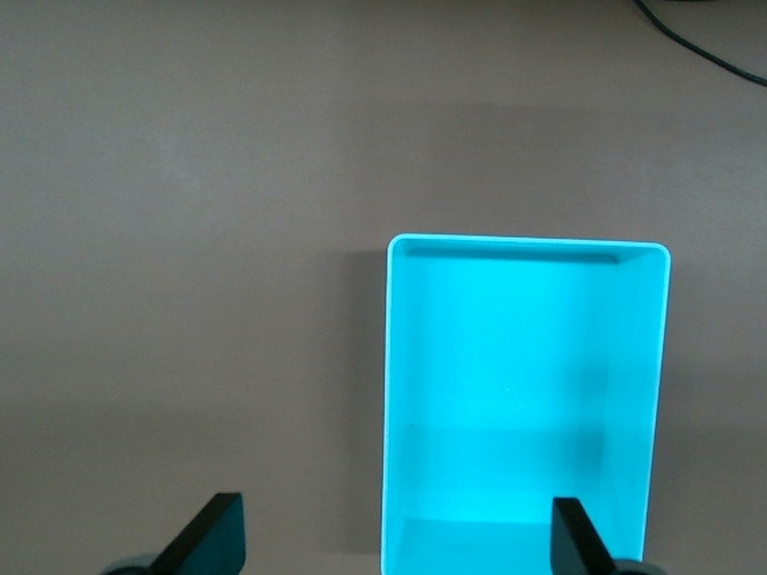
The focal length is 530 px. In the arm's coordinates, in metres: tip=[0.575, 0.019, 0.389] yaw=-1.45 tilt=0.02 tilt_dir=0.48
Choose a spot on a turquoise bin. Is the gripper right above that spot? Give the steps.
Turquoise bin: pixel (525, 341)
Going straight down, the gripper lands at: (425, 336)
Error right in the image: about 0.106 m
Error up in the image: about -0.006 m
Image right, in the arm's axes = (cos(yaw), sin(yaw)) = (cos(-1.45), sin(-1.45)) = (0.121, -0.993)
Image up, in the arm's axes = (-sin(yaw), cos(yaw)) = (0.993, 0.121)
Move = error right * image right + error up * image up = 0.106 * (0.121, -0.993) + (-0.006) * (0.993, 0.121) = (0.007, -0.106) m
New position = tip + move = (0.575, 0.019) + (0.007, -0.106) = (0.582, -0.087) m
Length of the move = sqrt(0.007^2 + (-0.106)^2) = 0.106 m
Lined up (within 0.02 m)? 0.106 >= 0.02, so no
